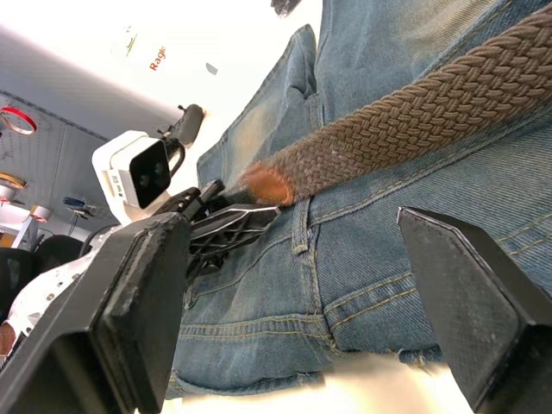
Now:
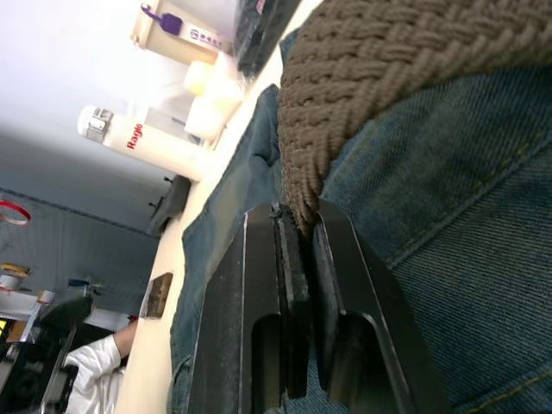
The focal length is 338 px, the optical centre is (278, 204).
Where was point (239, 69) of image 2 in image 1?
[272, 5]
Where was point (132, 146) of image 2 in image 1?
[154, 67]
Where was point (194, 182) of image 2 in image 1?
[207, 114]
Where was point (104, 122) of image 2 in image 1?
[130, 39]
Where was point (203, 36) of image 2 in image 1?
out of view
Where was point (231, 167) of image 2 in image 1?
[259, 101]
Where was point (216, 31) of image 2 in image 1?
out of view
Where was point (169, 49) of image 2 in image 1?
out of view
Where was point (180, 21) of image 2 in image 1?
out of view
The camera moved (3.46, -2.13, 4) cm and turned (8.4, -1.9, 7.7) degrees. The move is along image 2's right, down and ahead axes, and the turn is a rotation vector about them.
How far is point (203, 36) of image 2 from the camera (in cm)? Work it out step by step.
Same point in image 1: out of view, so can't triangulate
Estimated depth ≈ 58.0 cm
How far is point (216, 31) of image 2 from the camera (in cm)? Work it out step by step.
Same point in image 1: out of view, so can't triangulate
Estimated depth ≈ 58.0 cm
